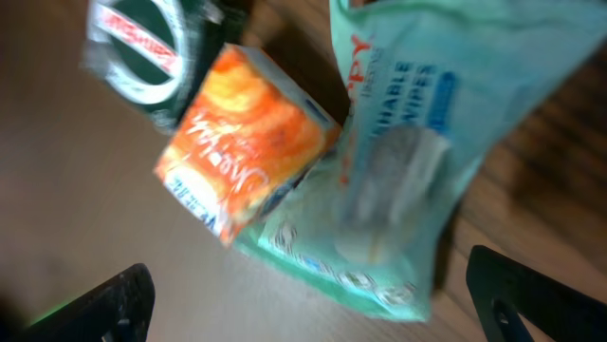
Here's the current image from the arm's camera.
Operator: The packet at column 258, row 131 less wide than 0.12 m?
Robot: Yes.
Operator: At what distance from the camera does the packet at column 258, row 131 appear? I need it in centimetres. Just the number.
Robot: 11
